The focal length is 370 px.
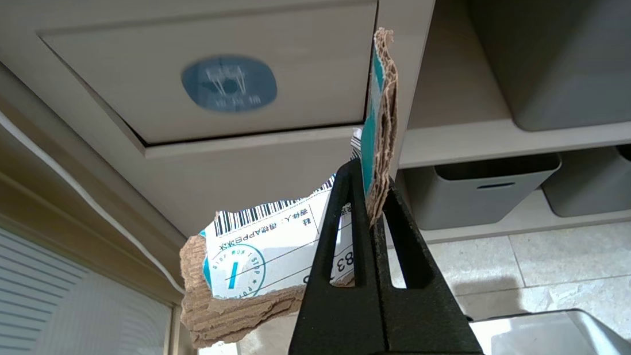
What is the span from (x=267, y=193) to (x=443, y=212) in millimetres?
450

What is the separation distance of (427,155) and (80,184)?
0.50 m

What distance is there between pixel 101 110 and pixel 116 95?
2.5 centimetres

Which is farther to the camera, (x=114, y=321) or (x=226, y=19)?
(x=114, y=321)

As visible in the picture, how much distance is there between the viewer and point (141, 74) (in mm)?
387

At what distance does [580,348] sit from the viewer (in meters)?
0.62

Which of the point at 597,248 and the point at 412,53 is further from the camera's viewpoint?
the point at 597,248

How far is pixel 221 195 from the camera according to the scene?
0.62 meters

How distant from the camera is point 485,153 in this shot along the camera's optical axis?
0.61 m

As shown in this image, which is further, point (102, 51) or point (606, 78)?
point (606, 78)

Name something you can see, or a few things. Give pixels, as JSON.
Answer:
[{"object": "torn scrap", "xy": [261, 267]}]

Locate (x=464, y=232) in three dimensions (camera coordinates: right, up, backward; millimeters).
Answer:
(399, -149, -978)

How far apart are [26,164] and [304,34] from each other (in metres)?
0.32

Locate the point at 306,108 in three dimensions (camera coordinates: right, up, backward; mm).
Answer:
(-11, 87, -476)

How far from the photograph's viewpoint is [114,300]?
0.65 m

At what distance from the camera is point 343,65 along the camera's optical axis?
41.0 centimetres

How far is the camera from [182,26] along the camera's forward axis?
0.34m

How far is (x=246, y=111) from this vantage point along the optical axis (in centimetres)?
46.7
